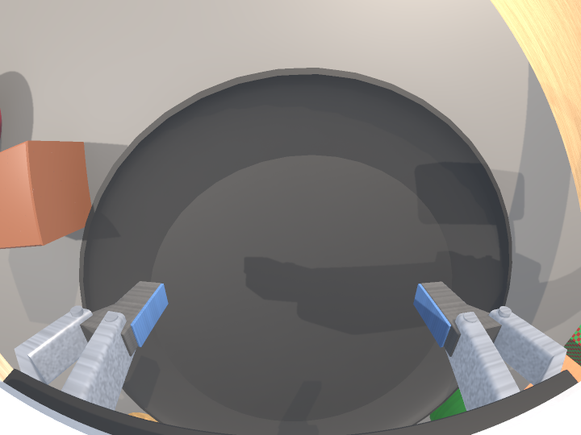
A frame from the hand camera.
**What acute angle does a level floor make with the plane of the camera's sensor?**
Approx. 13 deg.

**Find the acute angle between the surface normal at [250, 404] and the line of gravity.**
Approx. 0 deg.

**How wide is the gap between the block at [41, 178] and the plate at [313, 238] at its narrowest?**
Approx. 0.006 m.

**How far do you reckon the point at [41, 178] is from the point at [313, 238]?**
Approx. 0.143 m.

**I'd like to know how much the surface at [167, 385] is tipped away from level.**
Approx. 20 deg.

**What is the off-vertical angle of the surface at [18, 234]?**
Approx. 90 deg.

